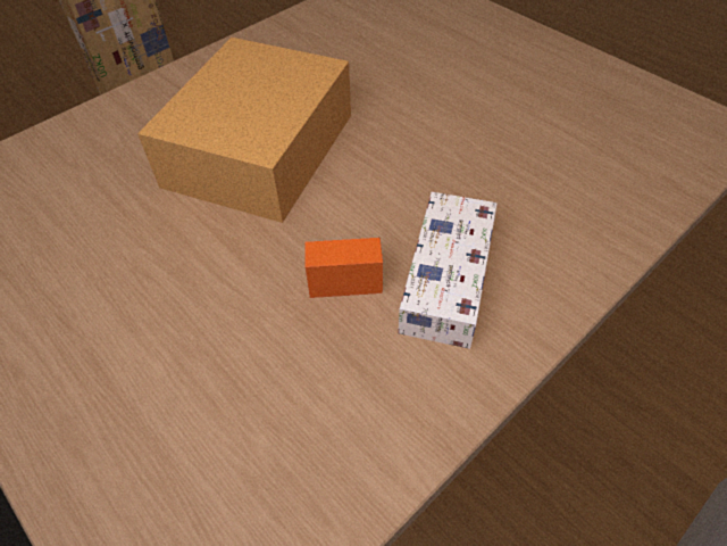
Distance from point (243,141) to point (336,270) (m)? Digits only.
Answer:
0.192
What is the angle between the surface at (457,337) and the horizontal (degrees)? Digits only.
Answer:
90
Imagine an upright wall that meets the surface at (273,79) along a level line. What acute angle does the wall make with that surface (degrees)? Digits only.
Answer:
90
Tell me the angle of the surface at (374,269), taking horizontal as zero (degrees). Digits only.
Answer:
89
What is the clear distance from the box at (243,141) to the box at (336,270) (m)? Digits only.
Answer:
0.085
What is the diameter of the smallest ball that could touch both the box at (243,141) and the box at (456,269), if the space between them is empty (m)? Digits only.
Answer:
0.161
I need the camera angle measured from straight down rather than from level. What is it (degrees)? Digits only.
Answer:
38
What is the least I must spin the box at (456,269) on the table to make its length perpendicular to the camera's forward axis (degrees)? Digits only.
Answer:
75
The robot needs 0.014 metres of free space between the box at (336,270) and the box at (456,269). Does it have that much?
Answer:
yes
